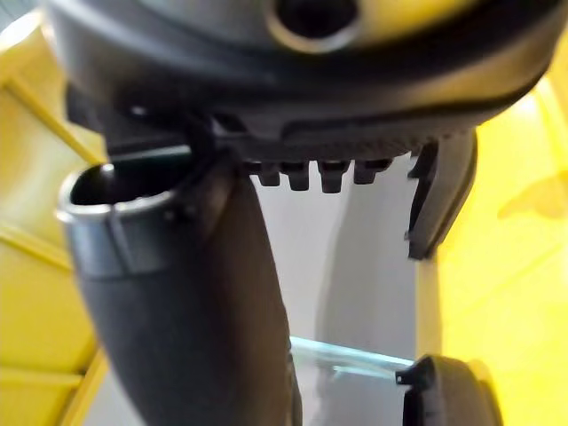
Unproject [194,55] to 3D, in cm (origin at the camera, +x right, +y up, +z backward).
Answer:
(-1.3, 2.3, -3.8)

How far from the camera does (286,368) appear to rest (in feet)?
0.23

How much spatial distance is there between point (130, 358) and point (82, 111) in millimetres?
45

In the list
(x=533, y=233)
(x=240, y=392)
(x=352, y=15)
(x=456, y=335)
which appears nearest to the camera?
(x=352, y=15)

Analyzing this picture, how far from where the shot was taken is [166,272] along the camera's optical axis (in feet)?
0.14

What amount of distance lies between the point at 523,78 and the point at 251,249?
0.180 feet

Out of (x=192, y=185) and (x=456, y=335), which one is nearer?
(x=192, y=185)

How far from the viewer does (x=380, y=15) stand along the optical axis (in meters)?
0.04

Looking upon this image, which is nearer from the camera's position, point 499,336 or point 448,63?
point 448,63

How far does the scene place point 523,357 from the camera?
0.10 m

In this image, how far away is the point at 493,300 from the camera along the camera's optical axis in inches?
6.27

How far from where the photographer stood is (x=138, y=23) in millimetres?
37

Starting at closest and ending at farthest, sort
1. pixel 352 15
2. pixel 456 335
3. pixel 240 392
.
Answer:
pixel 352 15
pixel 240 392
pixel 456 335

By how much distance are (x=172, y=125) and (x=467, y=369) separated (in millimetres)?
161

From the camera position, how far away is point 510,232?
19.3cm

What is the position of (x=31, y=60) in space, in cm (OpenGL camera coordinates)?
(-12.5, 7.6, -12.7)

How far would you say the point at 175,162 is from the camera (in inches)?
1.83

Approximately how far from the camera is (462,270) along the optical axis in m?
0.19

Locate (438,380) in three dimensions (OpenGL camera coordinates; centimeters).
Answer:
(7.1, -7.7, -12.8)

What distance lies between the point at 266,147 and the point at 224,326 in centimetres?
3.4

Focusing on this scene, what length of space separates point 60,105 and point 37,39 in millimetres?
54

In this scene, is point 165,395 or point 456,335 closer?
point 165,395
